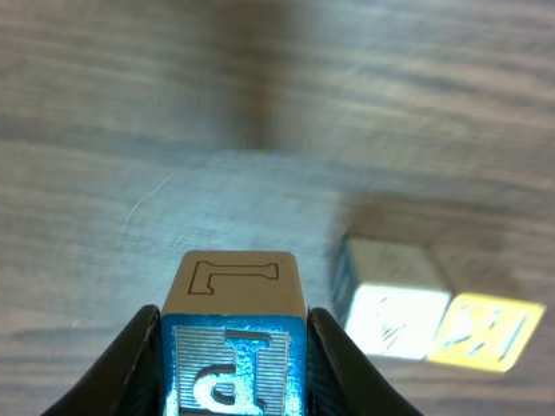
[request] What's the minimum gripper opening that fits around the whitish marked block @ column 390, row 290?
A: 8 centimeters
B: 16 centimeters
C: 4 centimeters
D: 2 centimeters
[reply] C: 4 centimeters
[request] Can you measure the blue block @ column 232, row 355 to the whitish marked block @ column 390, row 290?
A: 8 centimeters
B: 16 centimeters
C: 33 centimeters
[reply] A: 8 centimeters
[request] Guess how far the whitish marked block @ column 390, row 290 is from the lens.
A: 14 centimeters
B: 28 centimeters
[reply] A: 14 centimeters
